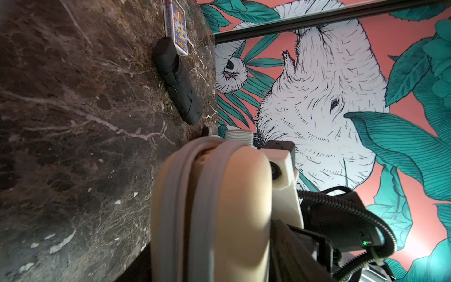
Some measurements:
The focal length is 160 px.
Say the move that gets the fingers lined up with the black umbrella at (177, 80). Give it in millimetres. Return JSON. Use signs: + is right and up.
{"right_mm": -78, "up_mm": 44}

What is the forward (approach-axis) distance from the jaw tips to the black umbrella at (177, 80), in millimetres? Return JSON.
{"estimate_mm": 230}

